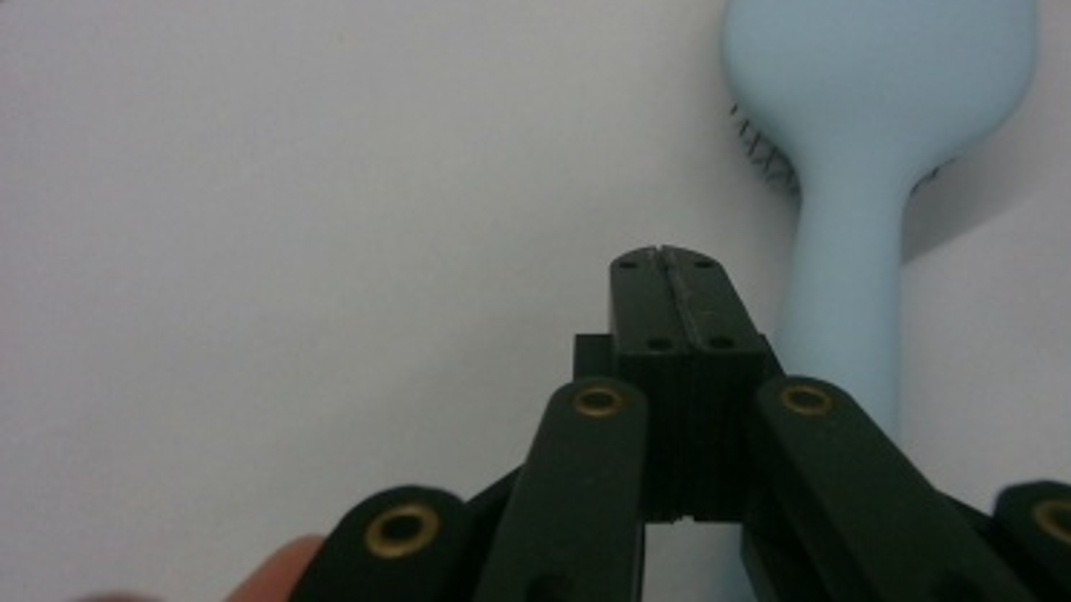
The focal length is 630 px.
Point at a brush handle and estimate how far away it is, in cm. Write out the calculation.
Location: (836, 341)
Endpoints: (786, 297), (895, 302)
Size in the image = √((895 − 786)² + (302 − 297)²) = 109 px
True size ≈ 2.1 cm
Depth = focal length × true size / size in the image = 630 × 2.1 / 109 = 12.1 cm
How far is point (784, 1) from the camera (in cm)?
17.0
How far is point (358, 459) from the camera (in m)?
0.162
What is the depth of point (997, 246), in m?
0.167
